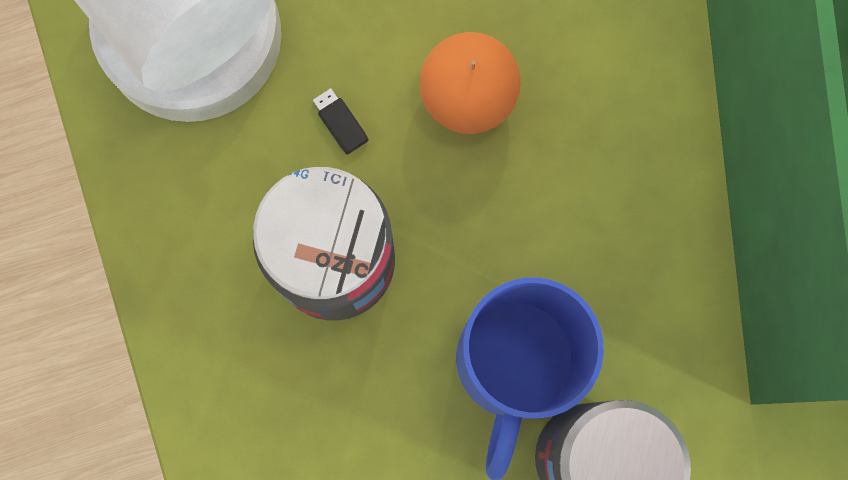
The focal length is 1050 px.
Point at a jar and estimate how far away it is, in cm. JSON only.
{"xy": [325, 243], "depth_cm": 55.5}
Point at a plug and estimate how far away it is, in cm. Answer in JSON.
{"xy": [340, 121], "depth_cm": 67.3}
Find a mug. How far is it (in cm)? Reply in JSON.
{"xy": [527, 358], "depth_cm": 65.1}
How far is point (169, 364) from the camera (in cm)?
65.3
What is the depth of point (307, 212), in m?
0.558
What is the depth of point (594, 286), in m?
0.663
